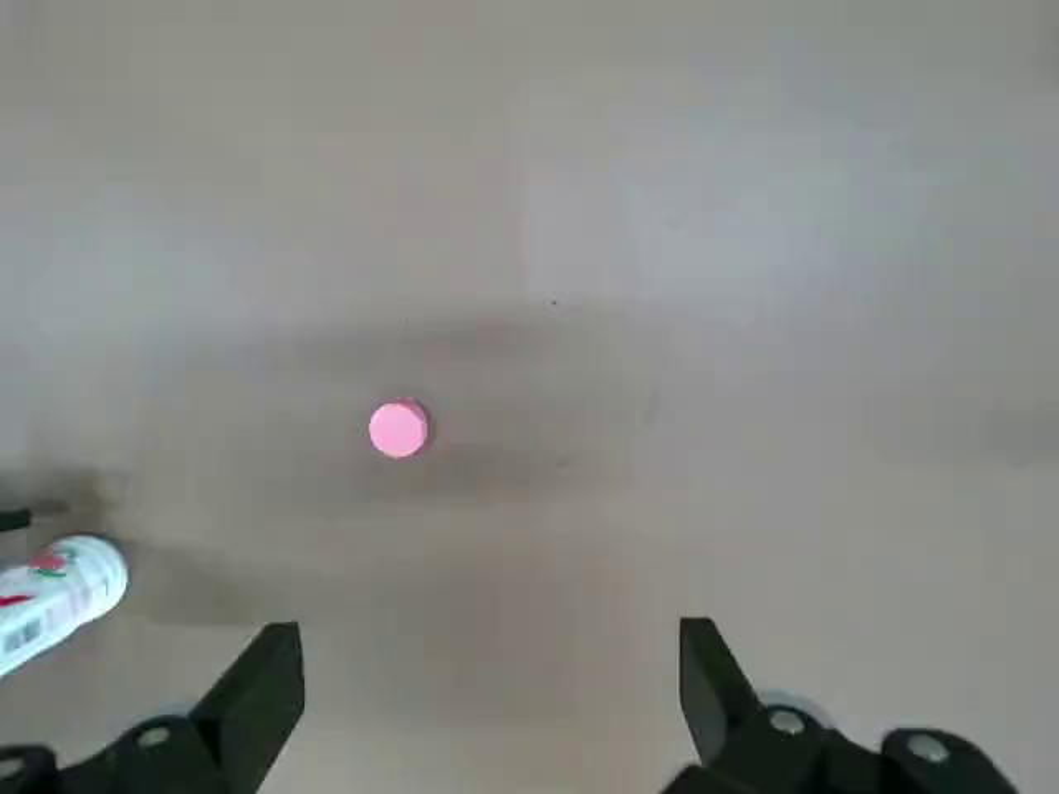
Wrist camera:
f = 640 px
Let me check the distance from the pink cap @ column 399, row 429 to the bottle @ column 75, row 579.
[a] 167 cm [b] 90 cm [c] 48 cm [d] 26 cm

d

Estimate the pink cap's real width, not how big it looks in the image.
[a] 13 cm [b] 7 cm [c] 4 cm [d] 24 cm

c

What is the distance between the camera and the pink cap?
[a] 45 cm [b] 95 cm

a

